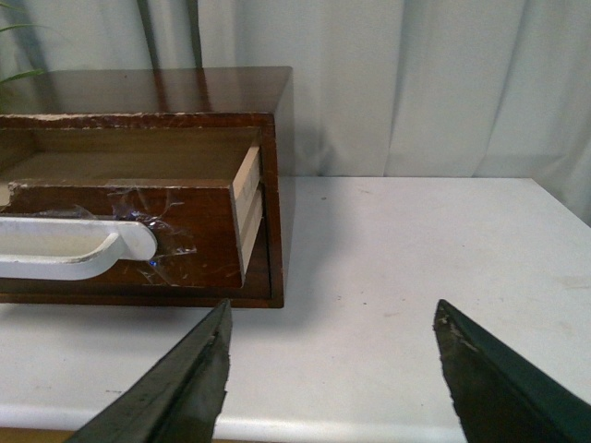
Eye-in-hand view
Operator: Can the camera see the drawer right now?
Robot: yes
Operator: How far is the white handle from me, looking through this camera? Answer in mm.
Robot: 242 millimetres
Operator: What's the camera's distance to the surface at (99, 221)? Answer in mm.
Robot: 232 millimetres
Operator: Tell me which of the surface at (554, 23) and the surface at (326, 376) is more distant from the lens.
Robot: the surface at (554, 23)
